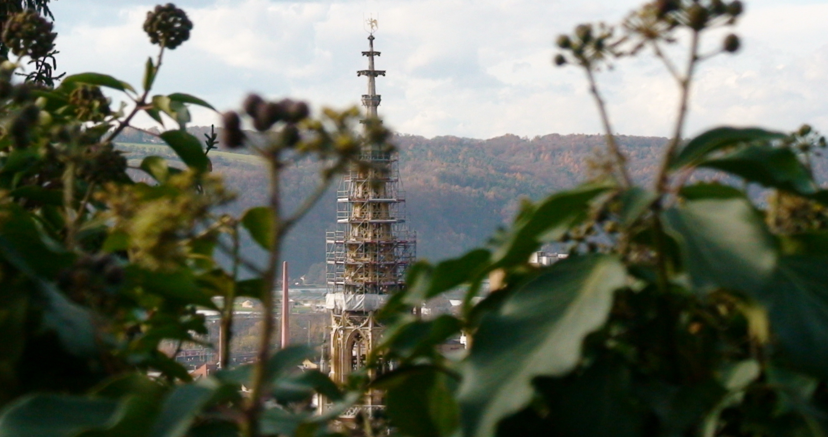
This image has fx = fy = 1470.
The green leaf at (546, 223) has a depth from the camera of 540 millimeters.
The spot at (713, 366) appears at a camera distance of 541 millimeters.
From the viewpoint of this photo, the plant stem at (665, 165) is 540 millimeters away.
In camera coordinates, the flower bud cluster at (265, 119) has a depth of 534 millimeters.
